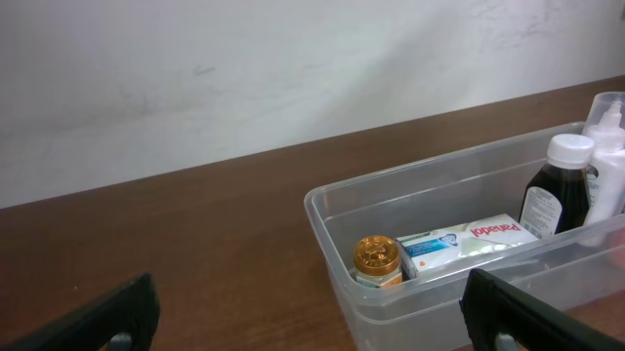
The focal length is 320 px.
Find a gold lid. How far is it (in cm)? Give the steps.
Pixel: (376, 253)
Edges: (354, 255), (398, 255)
Size in pixels = 398 - 354 = 44 px
True size ≈ 3.8 cm
Depth = focal length × true size / size in pixels = 320 × 3.8 / 44 = 27.6 cm
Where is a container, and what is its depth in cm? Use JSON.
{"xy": [461, 186], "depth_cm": 32.8}
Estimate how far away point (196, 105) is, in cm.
56.9
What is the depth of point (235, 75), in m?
0.561
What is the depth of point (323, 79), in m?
0.597
